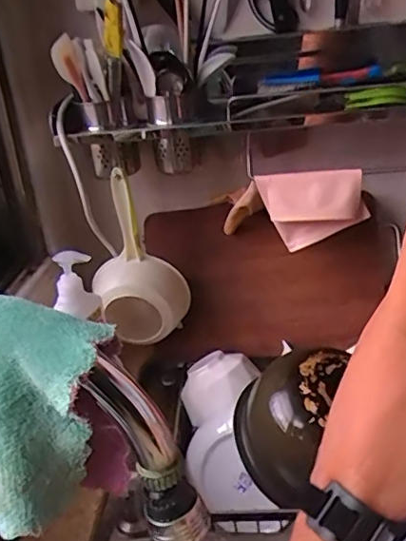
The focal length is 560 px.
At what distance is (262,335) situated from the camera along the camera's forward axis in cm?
83.9

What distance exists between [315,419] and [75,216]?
0.51 meters

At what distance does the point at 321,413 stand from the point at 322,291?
0.887ft

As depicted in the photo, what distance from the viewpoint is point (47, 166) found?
83.9 centimetres

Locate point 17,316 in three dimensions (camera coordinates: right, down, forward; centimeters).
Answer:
(-8.9, 2.2, 26.6)

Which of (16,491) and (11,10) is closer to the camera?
(16,491)

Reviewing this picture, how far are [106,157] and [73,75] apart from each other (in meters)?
0.11

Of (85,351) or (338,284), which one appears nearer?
(85,351)

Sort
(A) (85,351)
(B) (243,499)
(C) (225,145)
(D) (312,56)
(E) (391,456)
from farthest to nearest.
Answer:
1. (D) (312,56)
2. (C) (225,145)
3. (B) (243,499)
4. (E) (391,456)
5. (A) (85,351)

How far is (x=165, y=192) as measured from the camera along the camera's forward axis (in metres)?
0.87

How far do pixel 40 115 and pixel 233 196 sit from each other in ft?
1.02

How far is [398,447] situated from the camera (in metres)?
0.38

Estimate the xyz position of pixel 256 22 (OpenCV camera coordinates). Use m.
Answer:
(0.075, -0.351, 0.782)

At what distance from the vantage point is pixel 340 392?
0.41 meters

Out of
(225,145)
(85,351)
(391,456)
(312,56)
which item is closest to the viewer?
(85,351)

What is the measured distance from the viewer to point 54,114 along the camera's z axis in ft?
2.42

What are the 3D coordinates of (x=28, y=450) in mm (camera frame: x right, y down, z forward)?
(-90, 92, 285)

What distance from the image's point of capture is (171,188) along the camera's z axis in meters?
0.87

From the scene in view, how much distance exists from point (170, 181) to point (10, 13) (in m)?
0.32

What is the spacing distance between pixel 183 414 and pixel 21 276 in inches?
11.86

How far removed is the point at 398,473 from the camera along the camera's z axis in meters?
0.38

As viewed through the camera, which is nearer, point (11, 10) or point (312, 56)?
point (11, 10)

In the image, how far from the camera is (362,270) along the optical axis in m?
0.84
